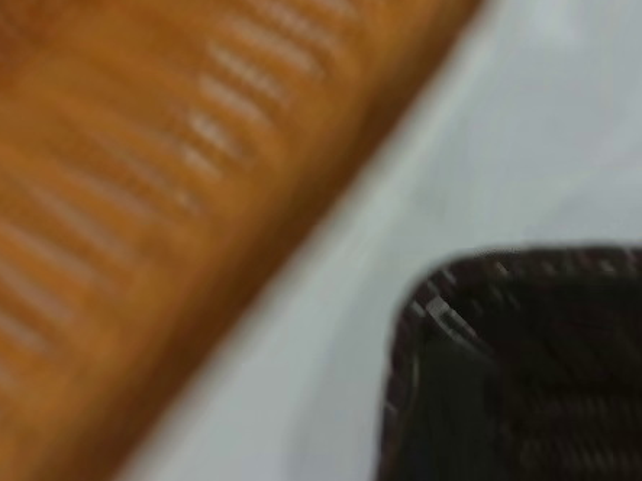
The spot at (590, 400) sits 16 inches from the camera.
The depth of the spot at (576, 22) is 18 inches.
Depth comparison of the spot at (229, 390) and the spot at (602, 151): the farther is the spot at (229, 390).
